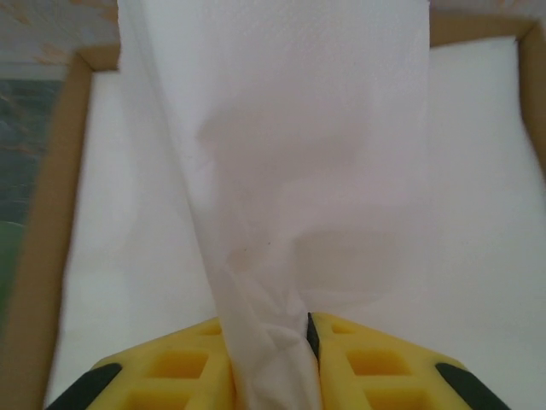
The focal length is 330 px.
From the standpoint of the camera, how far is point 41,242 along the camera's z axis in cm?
13.3

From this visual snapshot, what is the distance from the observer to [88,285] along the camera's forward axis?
0.14 meters

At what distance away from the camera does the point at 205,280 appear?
0.13 m

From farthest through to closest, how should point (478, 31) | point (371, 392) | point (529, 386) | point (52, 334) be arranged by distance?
point (478, 31) > point (52, 334) > point (529, 386) > point (371, 392)

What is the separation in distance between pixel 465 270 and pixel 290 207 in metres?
0.07

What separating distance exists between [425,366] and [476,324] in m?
0.07

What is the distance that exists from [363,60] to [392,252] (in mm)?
72

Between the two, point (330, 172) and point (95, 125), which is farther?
point (95, 125)

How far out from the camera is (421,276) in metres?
0.12

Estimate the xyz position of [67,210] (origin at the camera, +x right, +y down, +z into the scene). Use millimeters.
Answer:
(-91, 4, 144)

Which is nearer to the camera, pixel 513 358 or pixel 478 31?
pixel 513 358

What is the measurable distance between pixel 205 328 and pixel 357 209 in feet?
0.24

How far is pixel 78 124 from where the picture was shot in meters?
0.15

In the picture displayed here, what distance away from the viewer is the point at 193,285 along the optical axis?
0.13 metres

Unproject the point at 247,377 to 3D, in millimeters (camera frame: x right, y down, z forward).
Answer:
(-6, 36, 68)

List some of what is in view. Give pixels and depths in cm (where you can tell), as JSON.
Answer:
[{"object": "white napkin", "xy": [273, 171]}, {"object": "cardboard box", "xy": [51, 213], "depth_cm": 13.9}]

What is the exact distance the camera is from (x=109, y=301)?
0.13 meters

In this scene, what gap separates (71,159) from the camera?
149mm
